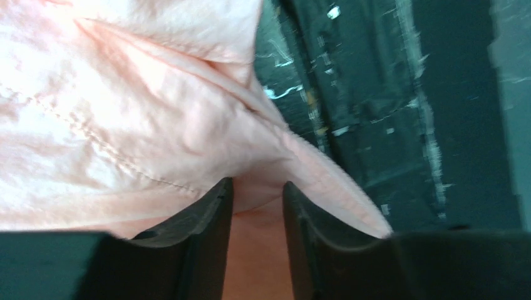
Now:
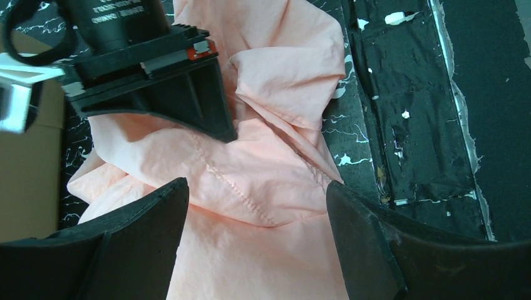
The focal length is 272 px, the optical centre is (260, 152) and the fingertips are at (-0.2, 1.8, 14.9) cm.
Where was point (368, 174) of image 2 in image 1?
[299, 107]
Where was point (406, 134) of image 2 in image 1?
[338, 41]
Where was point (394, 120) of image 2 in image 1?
[320, 23]
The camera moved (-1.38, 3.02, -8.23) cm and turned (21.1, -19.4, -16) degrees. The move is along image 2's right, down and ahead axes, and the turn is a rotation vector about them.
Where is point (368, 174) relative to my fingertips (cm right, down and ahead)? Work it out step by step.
In image 1: (299, 107)
Lens distortion: small
With the camera's turn undone = (299, 107) rotated by (-21.1, 19.4, 16) degrees = (401, 238)
Disparity in y = 238 - 174 = 64 px
Pixels from centre = 238 - 152 = 86 px
Depth = (focal length * move down - pixels from centre * move ahead) / disparity = (272 * 3.02 - 86 * (-8.23)) / 64 = (821.44 - (-707.78)) / 64 = 1529.22 / 64 = 23.9 cm
Right of the camera = (x - centre x) * depth / focal length = (368 - 260) * 23.9 / 272 = 9.5 cm
Down from the camera = (y - centre y) * depth / focal length = (174 - 152) * 23.9 / 272 = 1.9 cm
Offset = (right, down, depth) - fingertips = (9.5, 1.9, 23.9) - (-0.2, 1.8, 14.9) = (9.7, 0.1, 9.0) cm
Would closing now pinch that exact spot? no
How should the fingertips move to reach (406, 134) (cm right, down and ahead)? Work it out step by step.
In image 1: (338, 41)
Lens distortion: small
With the camera's turn undone = (338, 41) rotated by (-21.1, 19.4, 16) degrees = (461, 178)
Disparity in x = 461 - 406 = 55 px
Pixels from centre = 461 - 260 = 201 px
Depth = (focal length * move right - pixels from centre * move ahead) / disparity = (272 * (-1.38) - 201 * (-8.23)) / 55 = (-375.36 - (-1654.23)) / 55 = 1278.87 / 55 = 23.3 cm
Right of the camera ≈ 12.7 cm
Down from the camera ≈ -1.6 cm
Offset = (right, down, depth) - fingertips = (12.7, -1.6, 23.3) - (-0.2, 1.8, 14.9) = (12.9, -3.4, 8.4) cm
Would closing now pinch that exact spot? no
